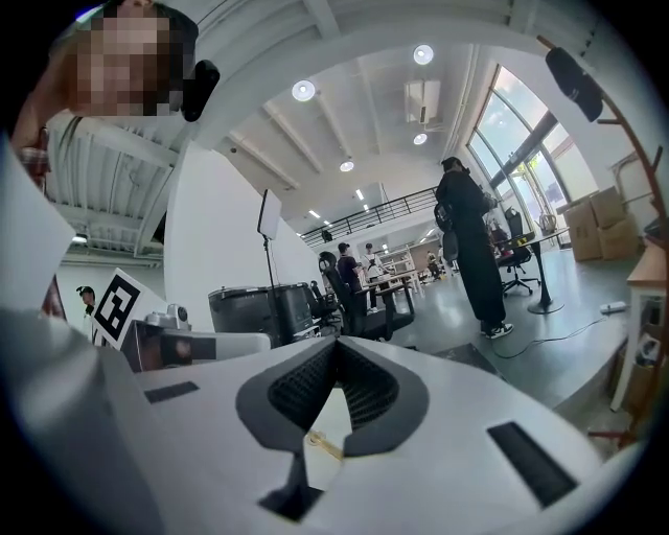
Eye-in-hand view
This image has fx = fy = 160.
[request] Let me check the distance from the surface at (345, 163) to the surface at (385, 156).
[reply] about 2.10 m
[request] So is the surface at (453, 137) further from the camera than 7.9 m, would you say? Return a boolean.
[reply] false
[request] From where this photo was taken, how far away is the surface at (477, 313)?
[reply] about 1.10 m
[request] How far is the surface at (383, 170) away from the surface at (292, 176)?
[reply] about 3.89 m
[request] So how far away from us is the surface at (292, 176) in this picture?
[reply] about 5.99 m
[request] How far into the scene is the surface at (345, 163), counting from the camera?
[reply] about 5.02 m
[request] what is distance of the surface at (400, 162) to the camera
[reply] about 5.69 m
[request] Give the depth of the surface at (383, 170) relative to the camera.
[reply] about 6.11 m
